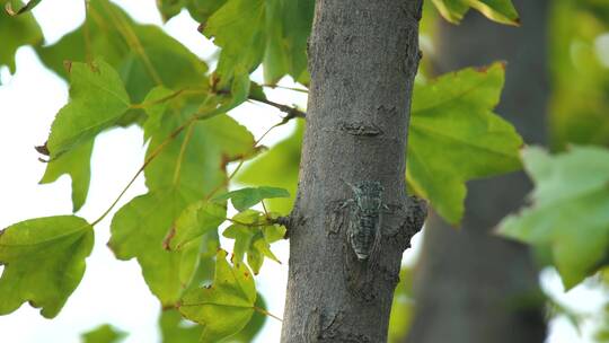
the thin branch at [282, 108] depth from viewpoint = 25.6 in
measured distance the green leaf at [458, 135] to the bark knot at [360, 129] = 5.7 in
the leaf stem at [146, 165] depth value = 26.2 in
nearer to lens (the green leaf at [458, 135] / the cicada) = The cicada
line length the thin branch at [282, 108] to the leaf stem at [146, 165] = 2.8 in
